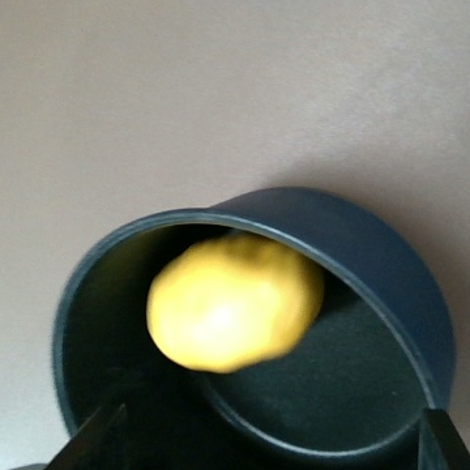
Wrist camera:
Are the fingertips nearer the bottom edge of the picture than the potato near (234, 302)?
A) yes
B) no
A
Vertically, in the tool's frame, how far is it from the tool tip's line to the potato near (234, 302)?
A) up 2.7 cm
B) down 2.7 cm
A
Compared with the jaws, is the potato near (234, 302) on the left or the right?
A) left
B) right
A
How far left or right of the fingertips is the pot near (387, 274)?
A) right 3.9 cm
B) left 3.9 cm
A
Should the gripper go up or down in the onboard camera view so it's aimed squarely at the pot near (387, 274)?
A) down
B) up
B
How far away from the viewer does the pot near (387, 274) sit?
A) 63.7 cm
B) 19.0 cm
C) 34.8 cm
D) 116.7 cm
B
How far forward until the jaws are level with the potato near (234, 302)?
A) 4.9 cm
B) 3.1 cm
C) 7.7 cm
A
